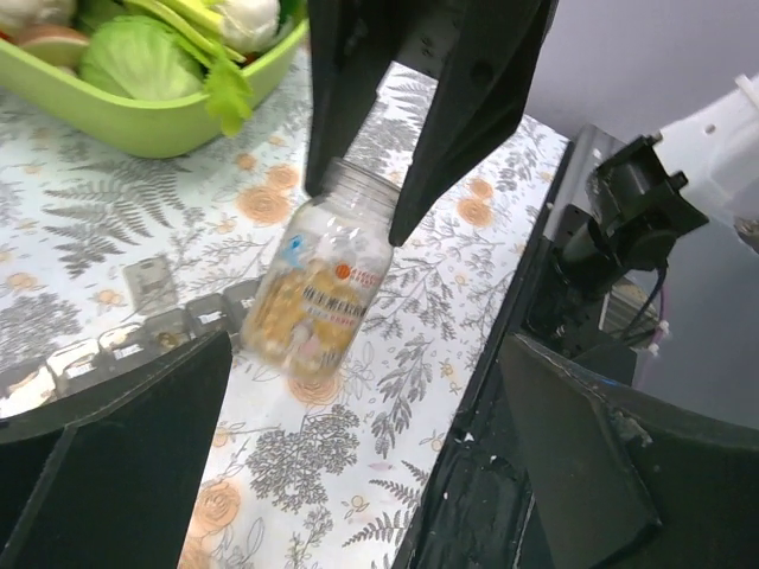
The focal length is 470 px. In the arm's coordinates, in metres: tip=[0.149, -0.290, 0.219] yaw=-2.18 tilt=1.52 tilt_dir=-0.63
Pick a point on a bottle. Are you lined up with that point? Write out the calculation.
Bottle: at (333, 257)
Going straight down, the gripper lands at: (282, 488)
Offset right in the image ≈ -0.009 m (as if seen from straight overhead; perspective puts the point's pixel right of the landing spot)
Offset up in the image ≈ 0.048 m
Image right, in the arm's axes = (cos(yaw), sin(yaw)) = (cos(-2.18), sin(-2.18)) = (-0.572, -0.820)
Image up, in the arm's axes = (-sin(yaw), cos(yaw)) = (0.820, -0.572)
Move = offset right · image right + offset up · image up = -0.009 · (-0.572, -0.820) + 0.048 · (0.820, -0.572) = (0.045, -0.020) m
New position = tip + move = (0.149, -0.290) + (0.045, -0.020) = (0.194, -0.310) m
Length of the move = √(0.045² + (-0.020)²) = 0.049 m
Lined up (within 0.02 m)? 0.049 ≥ 0.02, so no
